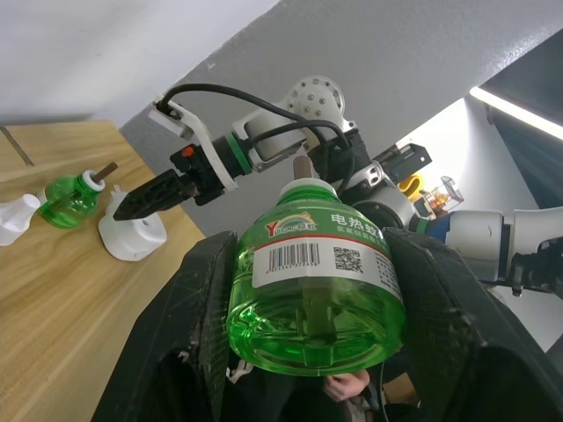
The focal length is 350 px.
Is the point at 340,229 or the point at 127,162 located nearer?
the point at 340,229

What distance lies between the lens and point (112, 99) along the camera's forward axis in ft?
1.899

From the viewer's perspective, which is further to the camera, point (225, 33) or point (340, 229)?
point (225, 33)

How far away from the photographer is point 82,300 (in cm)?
31.9

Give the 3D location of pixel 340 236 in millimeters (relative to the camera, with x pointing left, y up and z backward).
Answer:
(-14, -6, -76)

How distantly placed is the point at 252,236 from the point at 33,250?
0.308 meters

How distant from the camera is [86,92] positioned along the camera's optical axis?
494 mm

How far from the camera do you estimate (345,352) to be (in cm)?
8.2

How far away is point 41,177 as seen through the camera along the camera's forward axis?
370mm

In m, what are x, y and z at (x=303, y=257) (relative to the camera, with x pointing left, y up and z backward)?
(-0.005, -0.010, -0.071)

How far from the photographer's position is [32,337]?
260mm

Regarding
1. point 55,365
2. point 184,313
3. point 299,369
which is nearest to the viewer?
point 184,313

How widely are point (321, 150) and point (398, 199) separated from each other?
0.091 metres

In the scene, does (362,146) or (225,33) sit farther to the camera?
(225,33)

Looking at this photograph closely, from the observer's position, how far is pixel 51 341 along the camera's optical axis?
0.271 meters

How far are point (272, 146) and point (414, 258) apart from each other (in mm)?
262

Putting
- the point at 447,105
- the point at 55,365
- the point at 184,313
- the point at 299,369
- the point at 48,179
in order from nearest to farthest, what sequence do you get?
the point at 184,313 → the point at 299,369 → the point at 55,365 → the point at 48,179 → the point at 447,105

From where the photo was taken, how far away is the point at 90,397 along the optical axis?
0.889 feet

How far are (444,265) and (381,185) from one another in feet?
0.970

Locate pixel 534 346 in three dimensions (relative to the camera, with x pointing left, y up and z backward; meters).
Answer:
(-0.043, -0.023, -0.056)

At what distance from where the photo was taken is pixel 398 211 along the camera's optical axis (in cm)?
33.2

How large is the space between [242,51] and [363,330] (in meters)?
0.722
